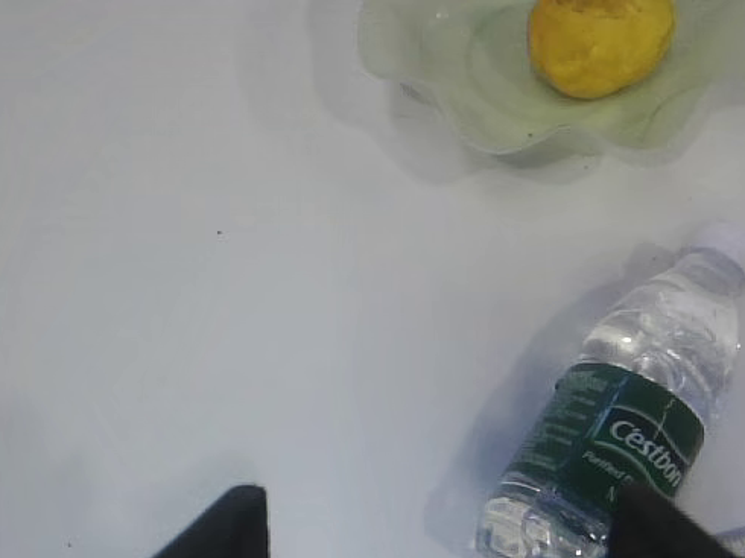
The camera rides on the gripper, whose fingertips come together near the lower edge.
How far do I need to slide sideways to line up with the pear at (598, 38)?
A. left by 0.081 m B. right by 0.081 m
B.
right of the claw: the plate at (488, 96)?
A. Yes B. No
A.
Give the depth of the plate at (488, 96) relative to the camera.
A. 0.209 m B. 0.419 m
B.
In the wrist camera's image, what's the vertical gap between the pear at (598, 38) and the gripper's pointing direction?
A. down by 0.078 m B. up by 0.078 m
B.
